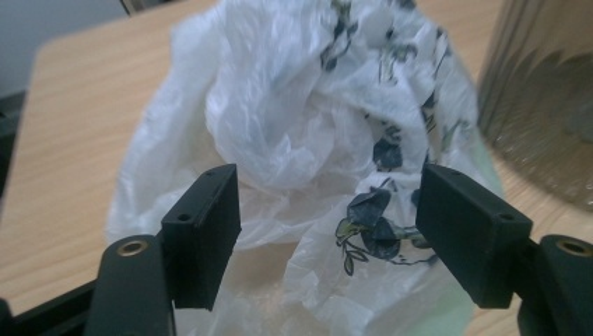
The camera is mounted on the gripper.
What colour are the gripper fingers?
Black

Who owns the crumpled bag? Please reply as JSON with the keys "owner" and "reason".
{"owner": null, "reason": "The photo can't show who owns the bag, so I can't tell."}

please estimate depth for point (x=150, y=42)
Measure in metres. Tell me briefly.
Roughly 0.358 metres.

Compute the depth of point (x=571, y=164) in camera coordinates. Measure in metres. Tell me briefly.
0.186 metres or so.

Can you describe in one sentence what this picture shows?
A crumpled, translucent plastic bag with a dark floral print sits on a wooden surface between two black gripper fingers, with a clear ribbed container at the right edge.

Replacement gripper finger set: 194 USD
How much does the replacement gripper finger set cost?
194 USD

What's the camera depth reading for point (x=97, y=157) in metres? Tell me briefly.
That's 0.253 metres.

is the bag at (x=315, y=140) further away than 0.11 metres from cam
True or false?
true

